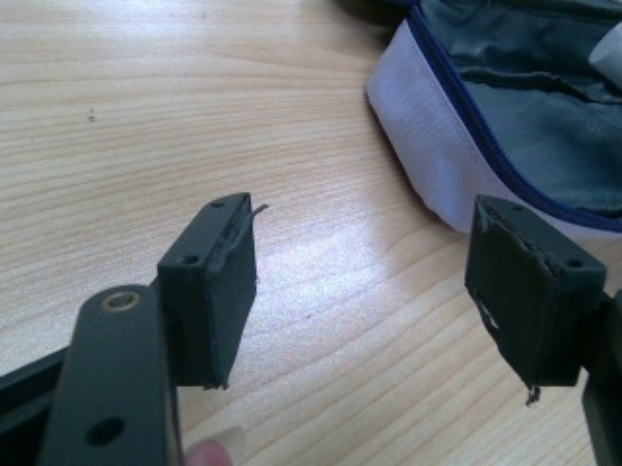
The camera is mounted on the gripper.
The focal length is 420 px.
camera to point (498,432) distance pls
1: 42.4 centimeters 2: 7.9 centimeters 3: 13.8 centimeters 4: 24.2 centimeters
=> 3
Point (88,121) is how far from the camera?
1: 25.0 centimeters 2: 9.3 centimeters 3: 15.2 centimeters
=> 3
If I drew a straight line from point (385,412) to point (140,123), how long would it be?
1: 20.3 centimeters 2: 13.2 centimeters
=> 2
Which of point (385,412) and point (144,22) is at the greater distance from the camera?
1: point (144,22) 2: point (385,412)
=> 1
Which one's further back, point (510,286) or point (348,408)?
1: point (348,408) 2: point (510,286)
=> 1
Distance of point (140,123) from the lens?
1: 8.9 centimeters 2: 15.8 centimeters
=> 2
